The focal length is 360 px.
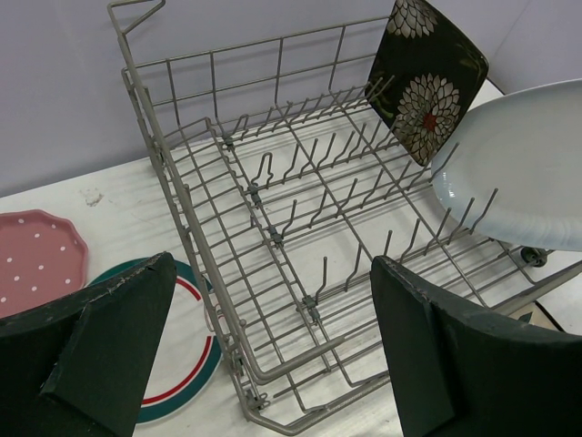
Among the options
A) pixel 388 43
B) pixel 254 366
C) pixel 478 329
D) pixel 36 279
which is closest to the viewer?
pixel 478 329

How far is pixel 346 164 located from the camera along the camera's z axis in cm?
60.8

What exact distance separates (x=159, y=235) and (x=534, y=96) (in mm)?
519

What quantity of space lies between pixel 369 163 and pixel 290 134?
0.147 m

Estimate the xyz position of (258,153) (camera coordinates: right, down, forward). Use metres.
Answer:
(-0.043, -0.115, 0.601)

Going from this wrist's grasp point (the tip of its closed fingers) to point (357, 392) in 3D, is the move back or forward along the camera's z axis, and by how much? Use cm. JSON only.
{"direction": "forward", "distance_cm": 16.1}

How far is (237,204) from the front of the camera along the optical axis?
546mm

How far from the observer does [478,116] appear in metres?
0.480

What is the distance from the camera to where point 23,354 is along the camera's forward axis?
0.066m

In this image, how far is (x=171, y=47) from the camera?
1.518 feet

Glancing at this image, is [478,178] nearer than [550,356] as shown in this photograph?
No

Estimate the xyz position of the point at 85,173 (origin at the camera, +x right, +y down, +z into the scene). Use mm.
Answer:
(-320, -78, 569)

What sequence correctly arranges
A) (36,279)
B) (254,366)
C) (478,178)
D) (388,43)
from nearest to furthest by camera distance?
1. (254,366)
2. (36,279)
3. (478,178)
4. (388,43)

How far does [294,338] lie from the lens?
0.461 metres

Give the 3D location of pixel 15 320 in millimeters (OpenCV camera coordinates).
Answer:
(-61, 22, 80)

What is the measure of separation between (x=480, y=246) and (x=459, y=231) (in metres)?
0.038

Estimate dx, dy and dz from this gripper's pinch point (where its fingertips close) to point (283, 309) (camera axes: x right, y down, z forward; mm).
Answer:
(4, 90, 288)

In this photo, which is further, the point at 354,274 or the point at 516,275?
the point at 516,275

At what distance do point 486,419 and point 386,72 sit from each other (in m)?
0.600

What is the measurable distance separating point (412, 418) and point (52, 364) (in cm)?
9.3

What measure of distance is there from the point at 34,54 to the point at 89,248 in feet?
0.815

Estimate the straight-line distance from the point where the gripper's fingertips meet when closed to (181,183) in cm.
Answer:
20.9

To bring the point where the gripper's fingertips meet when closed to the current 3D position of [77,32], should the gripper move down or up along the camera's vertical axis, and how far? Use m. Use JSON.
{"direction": "up", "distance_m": 0.231}

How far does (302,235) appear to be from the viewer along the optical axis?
0.533 metres

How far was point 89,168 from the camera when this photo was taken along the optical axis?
0.567 metres

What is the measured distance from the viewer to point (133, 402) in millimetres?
112

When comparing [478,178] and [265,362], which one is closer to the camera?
[265,362]
